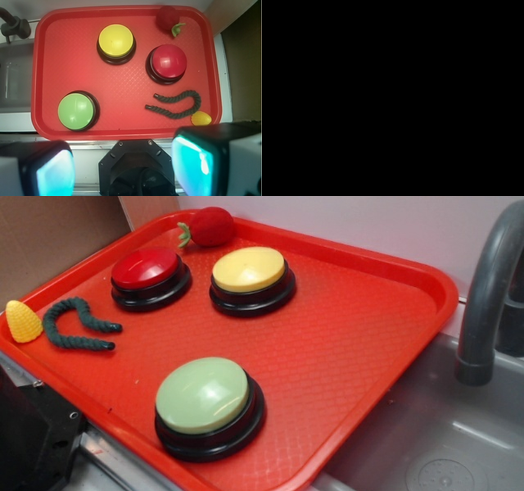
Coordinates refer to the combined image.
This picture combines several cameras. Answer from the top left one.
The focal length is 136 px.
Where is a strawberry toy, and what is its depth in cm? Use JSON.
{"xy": [167, 18], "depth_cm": 27.2}
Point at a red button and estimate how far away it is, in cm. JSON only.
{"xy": [167, 62], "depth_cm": 25.9}
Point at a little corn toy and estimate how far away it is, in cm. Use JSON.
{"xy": [200, 118], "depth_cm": 26.8}
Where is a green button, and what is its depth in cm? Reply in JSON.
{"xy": [76, 110], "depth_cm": 23.9}
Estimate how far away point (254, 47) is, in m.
0.23
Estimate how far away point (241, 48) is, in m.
0.26
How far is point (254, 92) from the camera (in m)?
0.24
